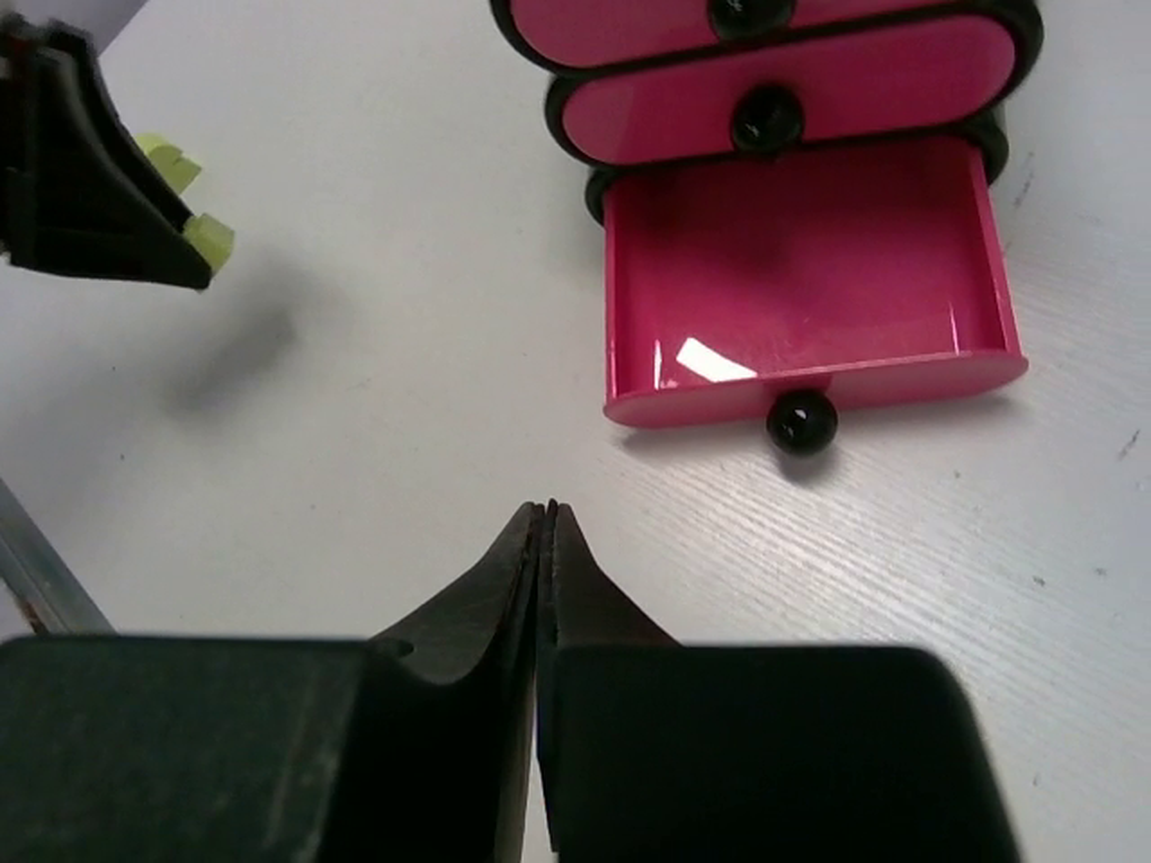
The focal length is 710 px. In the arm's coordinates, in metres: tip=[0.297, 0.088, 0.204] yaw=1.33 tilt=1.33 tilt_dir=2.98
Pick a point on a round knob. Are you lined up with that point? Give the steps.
Round knob: at (801, 421)
Going straight down, the gripper lands at: (693, 649)
Error right in the image ≈ 0.058 m
Error up in the image ≈ 0.086 m
Image right, in the arm's axes = (cos(yaw), sin(yaw)) = (cos(1.33), sin(1.33)) = (0.238, 0.971)
Image up, in the arm's axes = (-sin(yaw), cos(yaw)) = (-0.971, 0.238)
Move = error right × image right + error up × image up = 0.058 × (0.238, 0.971) + 0.086 × (-0.971, 0.238) = (-0.070, 0.077) m
Goal = tip + move = (0.297, 0.088) + (-0.070, 0.077) = (0.227, 0.165) m
Distance to move = √((-0.070)² + 0.077²) = 0.104 m
Lined up (within 0.02 m)? 0.104 ≥ 0.02, so no
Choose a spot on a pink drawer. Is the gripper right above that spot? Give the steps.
Pink drawer: at (912, 76)
Going straight down, the gripper lands at: (693, 649)
Error right in the image ≈ 0.116 m
Error up in the image ≈ 0.195 m
Image right, in the arm's axes = (cos(yaw), sin(yaw)) = (cos(1.33), sin(1.33)) = (0.238, 0.971)
Image up, in the arm's axes = (-sin(yaw), cos(yaw)) = (-0.971, 0.238)
Move = error right × image right + error up × image up = 0.116 × (0.238, 0.971) + 0.195 × (-0.971, 0.238) = (-0.162, 0.159) m
Goal = tip + move = (0.297, 0.088) + (-0.162, 0.159) = (0.135, 0.247) m
Distance to move = √((-0.162)² + 0.159²) = 0.227 m
Lined up (within 0.02 m)? 0.227 ≥ 0.02, so no
